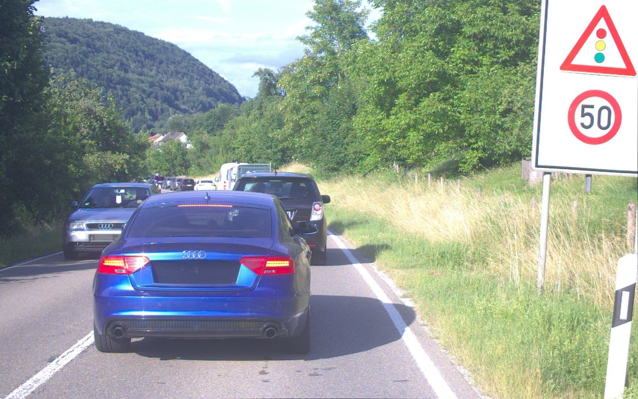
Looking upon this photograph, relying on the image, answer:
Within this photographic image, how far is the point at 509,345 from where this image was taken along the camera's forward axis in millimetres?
9303

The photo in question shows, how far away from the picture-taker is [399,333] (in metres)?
11.2

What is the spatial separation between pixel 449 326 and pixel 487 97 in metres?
36.4

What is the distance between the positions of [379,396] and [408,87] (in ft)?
134

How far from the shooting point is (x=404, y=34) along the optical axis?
48.9 metres

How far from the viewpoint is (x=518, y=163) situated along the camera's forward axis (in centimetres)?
5105

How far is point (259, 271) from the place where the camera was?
8.83 metres

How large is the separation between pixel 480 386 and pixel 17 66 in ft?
50.2

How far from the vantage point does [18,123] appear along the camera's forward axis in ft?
73.7

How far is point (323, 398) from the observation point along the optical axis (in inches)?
314

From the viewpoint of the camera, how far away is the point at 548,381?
26.5 feet

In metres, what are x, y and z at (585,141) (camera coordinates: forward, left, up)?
(11.80, -2.78, 0.55)

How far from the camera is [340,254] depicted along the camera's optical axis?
22717 millimetres

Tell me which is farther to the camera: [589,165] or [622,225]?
[622,225]

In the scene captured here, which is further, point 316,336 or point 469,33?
point 469,33

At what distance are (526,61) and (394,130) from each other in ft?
21.9

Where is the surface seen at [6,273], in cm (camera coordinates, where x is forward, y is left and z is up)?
(1794, 489, -121)

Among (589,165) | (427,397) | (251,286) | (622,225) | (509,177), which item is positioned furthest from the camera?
(509,177)

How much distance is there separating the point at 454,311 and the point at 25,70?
1264 centimetres

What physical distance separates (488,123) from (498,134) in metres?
1.07

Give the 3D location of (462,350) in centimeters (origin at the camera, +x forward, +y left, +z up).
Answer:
(1000, -128, -135)

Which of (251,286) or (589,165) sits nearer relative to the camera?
(251,286)

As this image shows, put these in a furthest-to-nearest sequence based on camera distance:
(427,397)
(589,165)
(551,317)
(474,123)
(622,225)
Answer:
(474,123)
(622,225)
(589,165)
(551,317)
(427,397)
